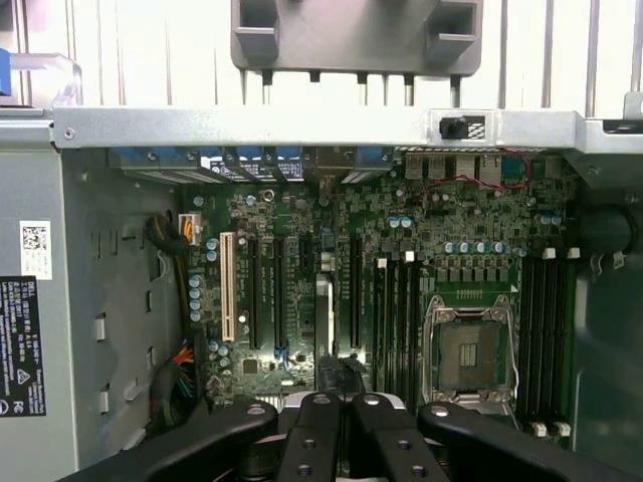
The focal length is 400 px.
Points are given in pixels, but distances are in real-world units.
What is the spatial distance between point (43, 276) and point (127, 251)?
0.197 ft

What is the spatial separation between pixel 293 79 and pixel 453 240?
188mm

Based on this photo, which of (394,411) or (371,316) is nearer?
(394,411)

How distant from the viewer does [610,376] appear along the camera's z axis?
0.971 feet

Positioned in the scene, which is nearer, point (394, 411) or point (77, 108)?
point (394, 411)

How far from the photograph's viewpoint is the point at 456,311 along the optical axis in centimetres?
32.5

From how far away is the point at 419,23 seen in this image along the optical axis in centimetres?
32.3

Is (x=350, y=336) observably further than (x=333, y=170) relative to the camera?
Yes

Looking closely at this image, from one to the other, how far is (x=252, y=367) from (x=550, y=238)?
0.879ft

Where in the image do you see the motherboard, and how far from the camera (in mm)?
(301, 230), 320 mm

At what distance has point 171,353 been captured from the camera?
299 millimetres

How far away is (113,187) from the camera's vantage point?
0.701 ft

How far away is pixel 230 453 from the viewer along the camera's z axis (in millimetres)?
90

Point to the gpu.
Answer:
[325,332]

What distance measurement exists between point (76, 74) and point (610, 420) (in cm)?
41.7

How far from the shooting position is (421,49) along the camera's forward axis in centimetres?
32.5

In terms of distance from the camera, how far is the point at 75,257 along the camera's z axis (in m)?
0.180

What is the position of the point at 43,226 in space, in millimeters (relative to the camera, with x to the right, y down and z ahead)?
(-121, -8, 171)

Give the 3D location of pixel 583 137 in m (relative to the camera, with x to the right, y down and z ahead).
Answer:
(0.122, -0.051, 0.182)
